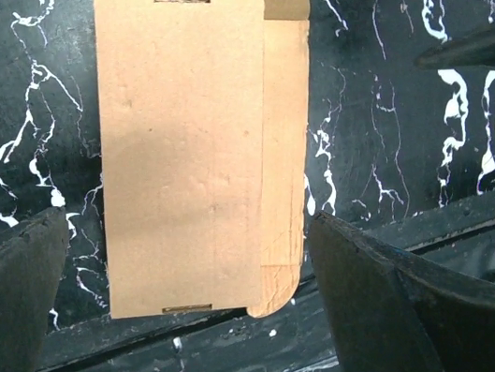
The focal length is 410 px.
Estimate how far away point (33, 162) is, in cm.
25.9
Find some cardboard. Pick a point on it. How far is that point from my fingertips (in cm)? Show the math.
Where the fingertips would meet: pixel (186, 218), depth ≈ 14.9 cm
Cardboard: pixel (179, 42), depth ≈ 21.5 cm
Ahead = object depth - fingertip depth = 21.5 - 14.9 = 6.6 cm
Right of the fingertips ≈ -0.5 cm
Down from the fingertips ≈ -8.6 cm
Total distance = sqrt(ahead^2 + right^2 + down^2) = sqrt(6.6^2 + (-0.5)^2 + (-8.6)^2) = 10.9 cm
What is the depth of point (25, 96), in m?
0.251
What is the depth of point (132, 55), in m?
0.211
